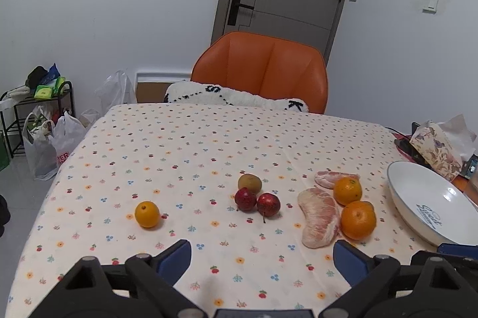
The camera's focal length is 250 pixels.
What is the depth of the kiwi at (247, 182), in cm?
29.2
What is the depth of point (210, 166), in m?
0.325
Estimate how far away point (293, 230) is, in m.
0.261
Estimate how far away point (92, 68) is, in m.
1.259
